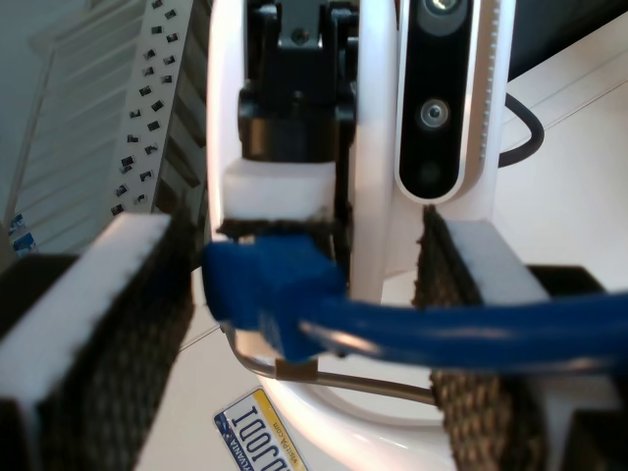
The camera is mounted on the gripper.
Would you say the spot at (101, 138) or the spot at (239, 446) is farther from the camera?
the spot at (101, 138)
Quick one: depth of the spot at (233, 432) in m?
1.40 m
For this image, determine the depth of the spot at (583, 193). Measure in m.
1.27 m
